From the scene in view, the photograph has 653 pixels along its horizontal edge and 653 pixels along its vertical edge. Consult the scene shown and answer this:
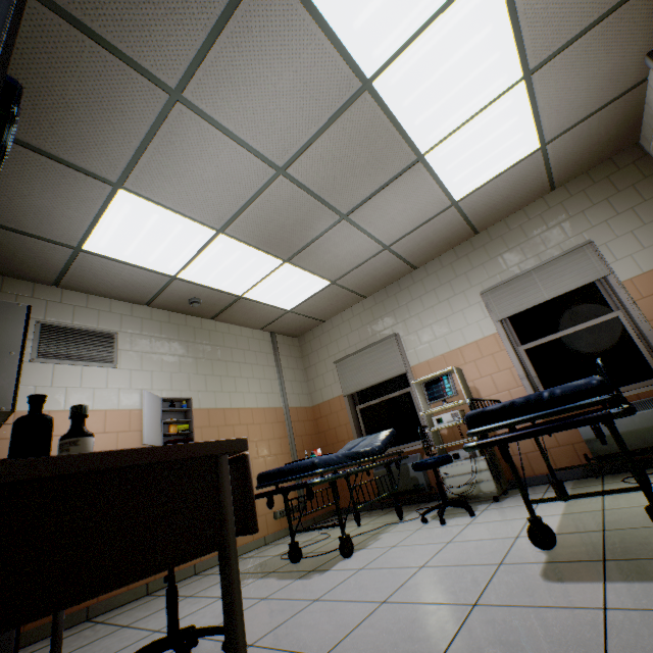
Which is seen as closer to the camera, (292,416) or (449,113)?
(449,113)

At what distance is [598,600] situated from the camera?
1.29 metres

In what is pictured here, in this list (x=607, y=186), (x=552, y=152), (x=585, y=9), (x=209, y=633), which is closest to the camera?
(x=209, y=633)

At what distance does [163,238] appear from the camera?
3477 mm

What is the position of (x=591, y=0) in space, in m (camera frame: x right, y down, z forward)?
(1.91, -2.35, 2.35)

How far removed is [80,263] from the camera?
3.54m

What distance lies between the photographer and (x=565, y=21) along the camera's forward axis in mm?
2441

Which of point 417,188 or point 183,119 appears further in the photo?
point 417,188

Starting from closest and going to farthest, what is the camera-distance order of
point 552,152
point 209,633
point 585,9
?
point 209,633 < point 585,9 < point 552,152

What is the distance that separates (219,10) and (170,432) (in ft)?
12.9

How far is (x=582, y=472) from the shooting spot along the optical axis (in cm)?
358

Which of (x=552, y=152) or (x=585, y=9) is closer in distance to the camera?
(x=585, y=9)

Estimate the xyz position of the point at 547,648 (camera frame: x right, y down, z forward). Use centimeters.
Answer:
(74, 108, 109)

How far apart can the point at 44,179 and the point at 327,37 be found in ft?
7.98

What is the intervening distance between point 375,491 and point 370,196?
4.28 metres

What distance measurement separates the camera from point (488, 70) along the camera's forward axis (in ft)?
8.67

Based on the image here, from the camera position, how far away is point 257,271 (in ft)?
14.4

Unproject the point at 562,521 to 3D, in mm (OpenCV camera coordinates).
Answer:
(1679, 1389, 2320)

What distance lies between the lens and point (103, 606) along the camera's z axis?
9.67 ft

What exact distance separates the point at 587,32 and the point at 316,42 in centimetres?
216

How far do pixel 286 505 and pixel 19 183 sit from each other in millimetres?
3599

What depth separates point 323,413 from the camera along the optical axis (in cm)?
600

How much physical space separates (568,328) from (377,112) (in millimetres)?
3412
